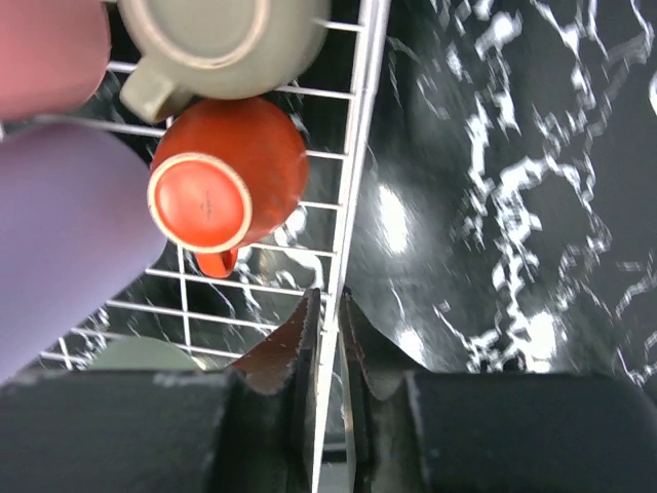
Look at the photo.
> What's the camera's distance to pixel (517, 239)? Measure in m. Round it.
Around 0.25 m.
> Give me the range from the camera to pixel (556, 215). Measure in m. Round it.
Somewhere near 0.24 m.
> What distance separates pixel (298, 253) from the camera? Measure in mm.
The depth is 266 mm.
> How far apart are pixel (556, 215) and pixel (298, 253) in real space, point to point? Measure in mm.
I get 161 mm.
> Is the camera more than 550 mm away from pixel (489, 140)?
nope
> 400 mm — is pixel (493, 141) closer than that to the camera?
yep
